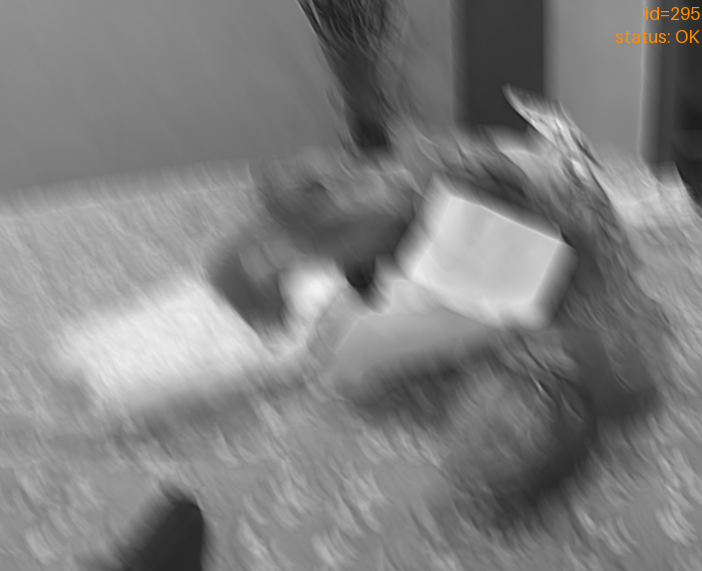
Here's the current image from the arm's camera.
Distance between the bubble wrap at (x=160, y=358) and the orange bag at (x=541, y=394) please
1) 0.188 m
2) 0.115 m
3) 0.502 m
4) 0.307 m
1) 0.188 m
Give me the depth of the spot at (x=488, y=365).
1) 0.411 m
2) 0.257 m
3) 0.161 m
2) 0.257 m
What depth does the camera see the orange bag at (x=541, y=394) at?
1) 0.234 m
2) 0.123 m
1) 0.234 m
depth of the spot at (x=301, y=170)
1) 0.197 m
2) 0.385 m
2) 0.385 m
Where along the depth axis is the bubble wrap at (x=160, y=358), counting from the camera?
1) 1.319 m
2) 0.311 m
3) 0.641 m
2) 0.311 m
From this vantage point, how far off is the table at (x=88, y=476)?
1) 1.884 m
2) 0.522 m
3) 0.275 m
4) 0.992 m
3) 0.275 m
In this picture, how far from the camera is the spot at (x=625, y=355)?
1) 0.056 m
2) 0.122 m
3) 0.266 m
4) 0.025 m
3) 0.266 m
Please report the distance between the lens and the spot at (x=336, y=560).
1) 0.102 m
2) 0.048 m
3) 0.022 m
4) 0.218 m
4) 0.218 m
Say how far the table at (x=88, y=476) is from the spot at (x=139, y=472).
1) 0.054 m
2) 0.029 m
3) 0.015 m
2) 0.029 m
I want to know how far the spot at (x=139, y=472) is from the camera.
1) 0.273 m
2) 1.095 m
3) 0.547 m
1) 0.273 m
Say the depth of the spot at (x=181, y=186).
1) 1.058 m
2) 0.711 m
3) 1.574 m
2) 0.711 m
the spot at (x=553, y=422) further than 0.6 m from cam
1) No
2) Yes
1) No
